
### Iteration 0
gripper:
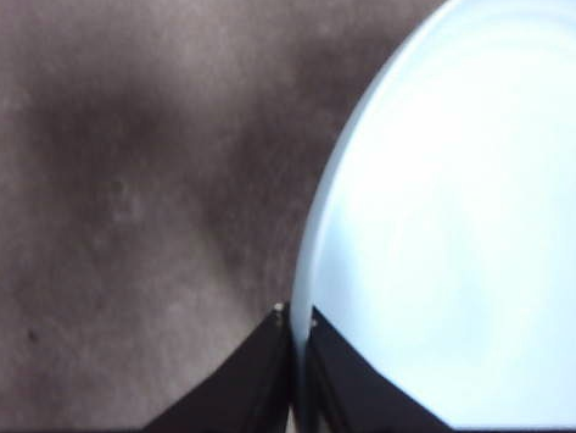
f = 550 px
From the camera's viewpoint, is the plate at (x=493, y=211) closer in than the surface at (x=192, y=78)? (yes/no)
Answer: Yes.

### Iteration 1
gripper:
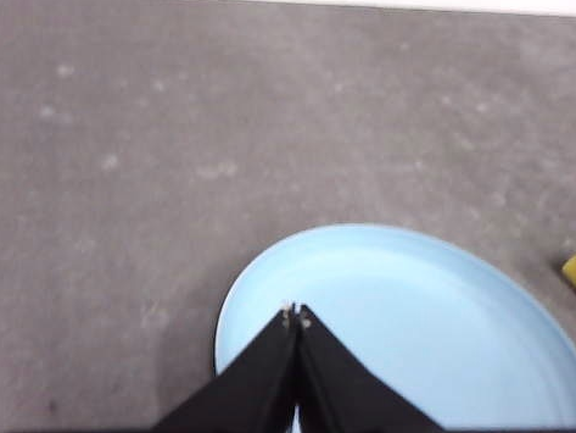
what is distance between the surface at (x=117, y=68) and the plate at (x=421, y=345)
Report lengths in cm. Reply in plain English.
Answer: It comes to 37.0 cm.
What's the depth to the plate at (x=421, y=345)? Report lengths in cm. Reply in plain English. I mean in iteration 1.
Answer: Depth: 32.0 cm.
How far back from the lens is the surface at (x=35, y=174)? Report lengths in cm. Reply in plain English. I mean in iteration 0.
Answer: 25.2 cm or so.
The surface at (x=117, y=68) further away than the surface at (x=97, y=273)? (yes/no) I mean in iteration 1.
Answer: Yes.
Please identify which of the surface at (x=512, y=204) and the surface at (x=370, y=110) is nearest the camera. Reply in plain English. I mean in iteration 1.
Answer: Going with the surface at (x=512, y=204).
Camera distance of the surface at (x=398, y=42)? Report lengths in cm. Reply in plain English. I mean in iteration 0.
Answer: 30.9 cm or so.
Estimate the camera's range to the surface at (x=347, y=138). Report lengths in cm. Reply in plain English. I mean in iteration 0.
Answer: Somewhere near 12.3 cm.
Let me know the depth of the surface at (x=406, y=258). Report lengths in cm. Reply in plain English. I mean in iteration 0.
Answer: 16.5 cm.
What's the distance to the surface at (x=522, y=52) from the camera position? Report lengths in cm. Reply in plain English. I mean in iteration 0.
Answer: Estimated at 16.9 cm.
